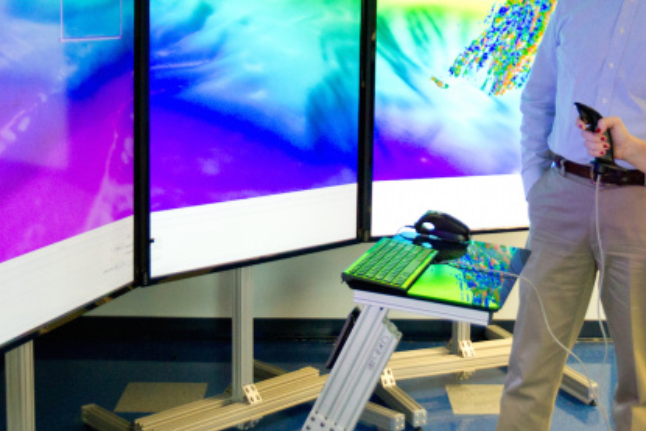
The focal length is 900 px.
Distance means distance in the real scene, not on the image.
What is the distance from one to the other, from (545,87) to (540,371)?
0.73 metres

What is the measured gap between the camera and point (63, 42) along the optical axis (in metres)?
2.01

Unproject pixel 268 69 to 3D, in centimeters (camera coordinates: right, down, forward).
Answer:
(-16, -42, 259)

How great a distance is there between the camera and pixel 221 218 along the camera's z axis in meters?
2.58

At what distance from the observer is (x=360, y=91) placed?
2.87 metres

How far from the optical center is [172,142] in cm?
244

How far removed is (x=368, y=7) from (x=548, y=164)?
33.1 inches

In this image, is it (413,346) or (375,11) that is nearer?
(375,11)

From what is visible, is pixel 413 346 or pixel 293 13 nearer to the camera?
pixel 293 13

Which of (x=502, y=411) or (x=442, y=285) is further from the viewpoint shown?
(x=502, y=411)

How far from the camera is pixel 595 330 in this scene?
3.81 meters

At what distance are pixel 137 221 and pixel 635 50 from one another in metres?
1.34

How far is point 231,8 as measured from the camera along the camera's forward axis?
2479mm

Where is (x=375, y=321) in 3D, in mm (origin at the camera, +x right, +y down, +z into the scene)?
(98, 194, 1685)

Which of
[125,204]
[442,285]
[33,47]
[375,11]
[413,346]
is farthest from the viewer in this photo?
[413,346]

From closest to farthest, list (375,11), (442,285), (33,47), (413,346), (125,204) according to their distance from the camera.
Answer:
(442,285), (33,47), (125,204), (375,11), (413,346)

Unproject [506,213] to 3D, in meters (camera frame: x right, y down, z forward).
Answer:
(0.65, -0.01, 3.18)

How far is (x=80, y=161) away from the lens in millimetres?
2130

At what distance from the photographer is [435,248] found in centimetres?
186

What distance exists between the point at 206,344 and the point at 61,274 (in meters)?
1.67

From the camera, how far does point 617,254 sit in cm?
215

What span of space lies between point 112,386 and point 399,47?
157 cm

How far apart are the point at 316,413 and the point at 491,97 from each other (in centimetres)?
161
